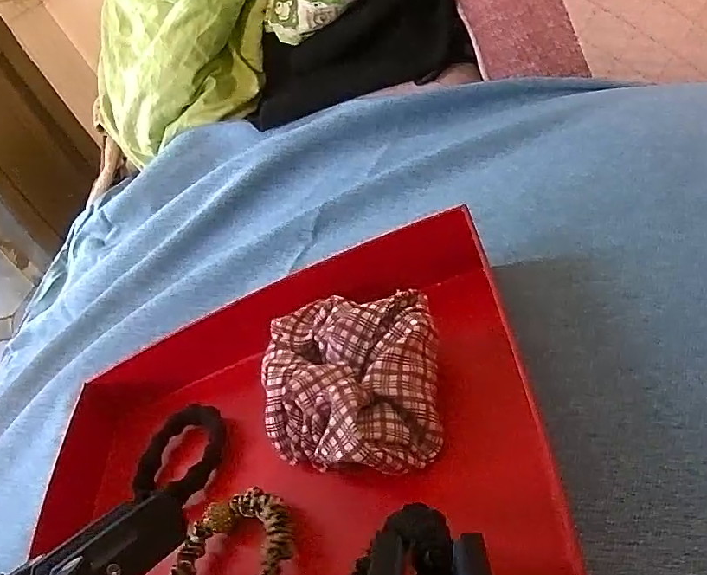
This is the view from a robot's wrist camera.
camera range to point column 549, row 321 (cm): 20.1
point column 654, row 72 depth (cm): 34.8
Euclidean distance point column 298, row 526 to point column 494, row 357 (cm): 9.8
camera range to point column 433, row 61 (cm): 49.3
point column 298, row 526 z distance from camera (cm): 17.9
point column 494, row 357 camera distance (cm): 19.7
